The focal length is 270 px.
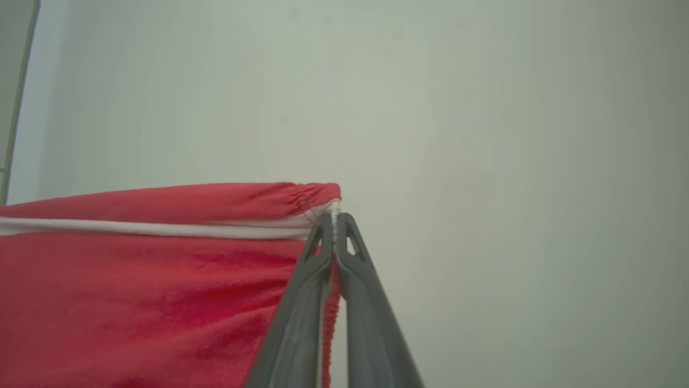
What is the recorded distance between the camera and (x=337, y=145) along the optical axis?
0.505m

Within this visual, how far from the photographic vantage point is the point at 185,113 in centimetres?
55.6

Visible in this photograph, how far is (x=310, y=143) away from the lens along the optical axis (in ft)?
1.706
